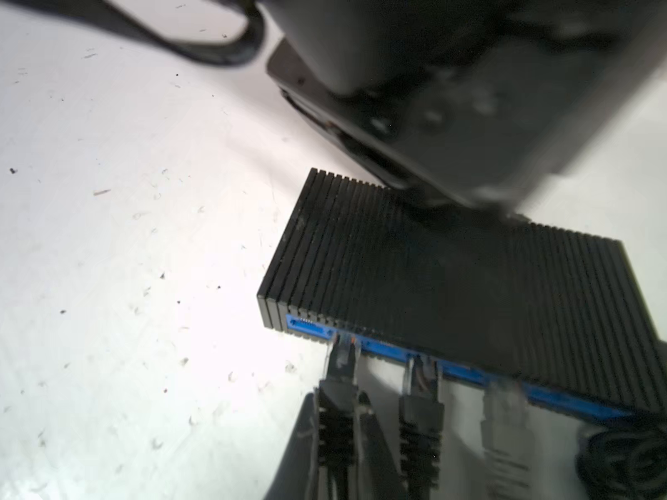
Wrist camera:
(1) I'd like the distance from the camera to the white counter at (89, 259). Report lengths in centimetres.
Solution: Roughly 13.2 centimetres.
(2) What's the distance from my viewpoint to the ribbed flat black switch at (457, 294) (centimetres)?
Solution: Somewhere near 10.9 centimetres.
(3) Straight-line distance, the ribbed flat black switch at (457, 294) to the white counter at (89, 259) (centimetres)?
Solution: Just about 16.4 centimetres.
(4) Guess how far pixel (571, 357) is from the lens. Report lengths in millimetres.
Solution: It's about 97 millimetres away.
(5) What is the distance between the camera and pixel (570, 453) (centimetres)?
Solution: The depth is 10.1 centimetres.
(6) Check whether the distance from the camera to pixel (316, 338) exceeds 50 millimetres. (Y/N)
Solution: Y
